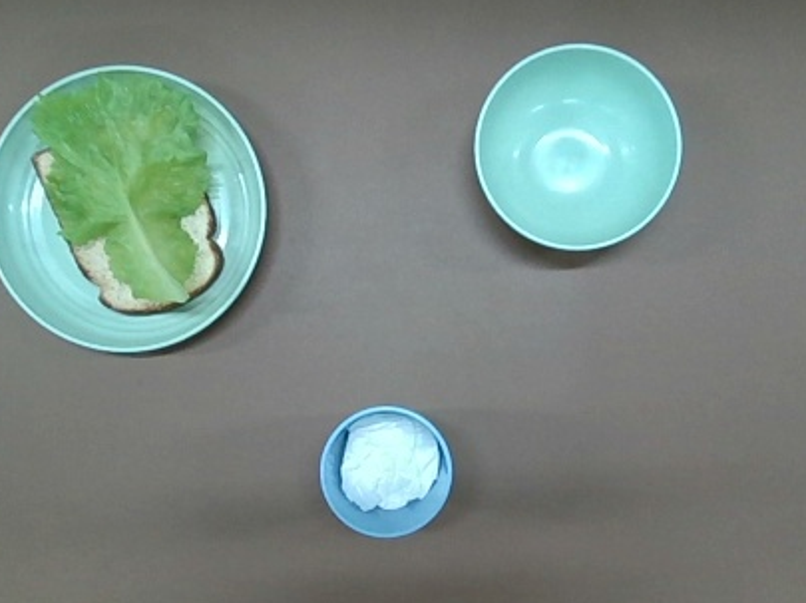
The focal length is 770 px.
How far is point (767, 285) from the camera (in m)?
0.554
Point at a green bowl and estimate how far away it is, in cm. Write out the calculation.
Location: (578, 140)
Edge pixels: (504, 220), (651, 74)
Size in pixels = √((651 − 504)² + (220 − 74)²) = 207 px
True size ≈ 13.4 cm
Depth = focal length × true size / size in pixels = 770 × 13.4 / 207 = 49.8 cm
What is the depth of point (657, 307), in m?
0.556
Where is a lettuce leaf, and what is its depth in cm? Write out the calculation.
Location: (122, 134)
Edge pixels: (109, 77), (145, 297)
Size in pixels = √((145 − 109)² + (297 − 77)²) = 223 px
True size ≈ 15.8 cm
Depth = focal length × true size / size in pixels = 770 × 15.8 / 223 = 54.6 cm
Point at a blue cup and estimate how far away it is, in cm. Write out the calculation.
Location: (401, 522)
Edge pixels: (387, 406), (387, 538)
Size in pixels = 538 − 406 = 132 px
True size ≈ 8.8 cm
Depth = focal length × true size / size in pixels = 770 × 8.8 / 132 = 51.3 cm
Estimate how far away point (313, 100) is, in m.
0.555
